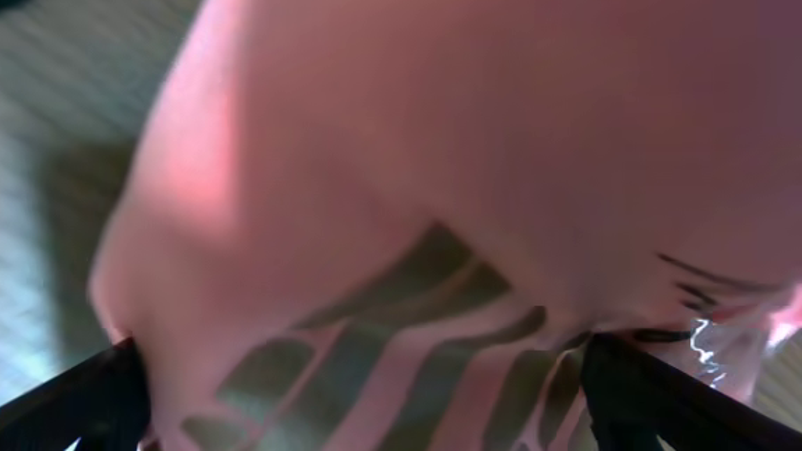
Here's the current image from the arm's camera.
Estimate the gripper-frame move that brings the fingertips to the unpacked pink garment at [469, 171]. [cm] 2.4 right / 3.6 up / 1.8 forward
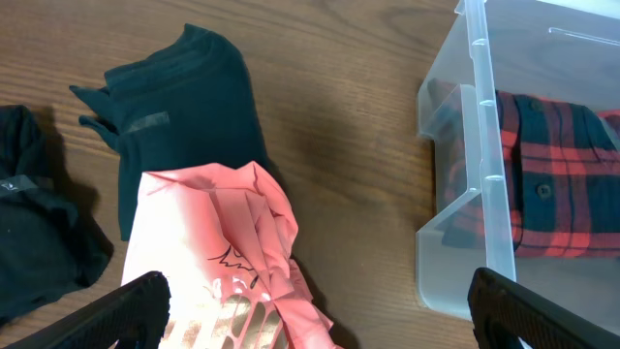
Estimate the gripper-frame move that brings the fingertips to the dark teal garment at [172, 106]. [cm] 12.3 left / 0.5 up / 20.5 forward
